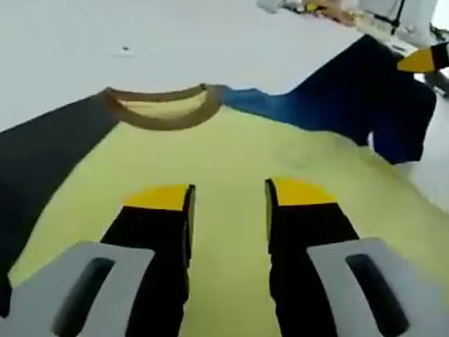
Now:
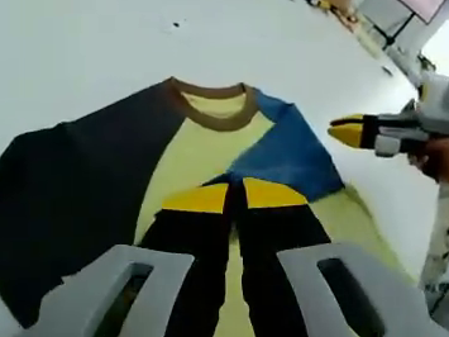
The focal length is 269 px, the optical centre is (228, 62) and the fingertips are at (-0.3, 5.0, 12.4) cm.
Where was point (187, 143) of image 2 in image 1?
[124, 145]
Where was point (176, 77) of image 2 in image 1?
[113, 88]
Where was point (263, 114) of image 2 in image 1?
[232, 108]
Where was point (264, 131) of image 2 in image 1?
[235, 123]
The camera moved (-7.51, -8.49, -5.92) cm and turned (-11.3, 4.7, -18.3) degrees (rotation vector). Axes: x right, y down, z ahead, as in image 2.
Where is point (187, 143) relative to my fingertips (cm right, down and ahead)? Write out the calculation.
In image 1: (124, 145)
Lens distortion: too large to triangulate
Depth ≈ 25.5 cm
Right of the camera ≈ -4.0 cm
Down from the camera ≈ 8.0 cm
From the fingertips = (right, down, depth) - fingertips = (-4.0, 8.0, 25.5) - (-0.3, 5.0, 12.4) = (-3.7, 3.0, 13.1) cm
Would the fingertips close on that exact spot? no
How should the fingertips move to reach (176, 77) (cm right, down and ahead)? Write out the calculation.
In image 1: (113, 88)
Lens distortion: small
Without the rotation = (113, 88) rotated by (11.3, -4.7, 18.3) degrees = (90, -8)
Disparity in x = 90 - 176 = -86 px
Pixels from centre = 90 - 228 = -138 px
Depth = (focal length × move right - pixels from centre × move ahead) / disparity = (269 × (-7.51) - (-138) × (-5.92)) / (-86) = (-2020.19 - 816.96) / (-86) = -2837.15 / (-86) = 33.0 cm
Right of the camera ≈ -6.5 cm
Down from the camera ≈ 2.0 cm
From the fingertips = (right, down, depth) - fingertips = (-6.5, 2.0, 33.0) - (-0.3, 5.0, 12.4) = (-6.2, -3.0, 20.6) cm
Would the fingertips close on that exact spot? no
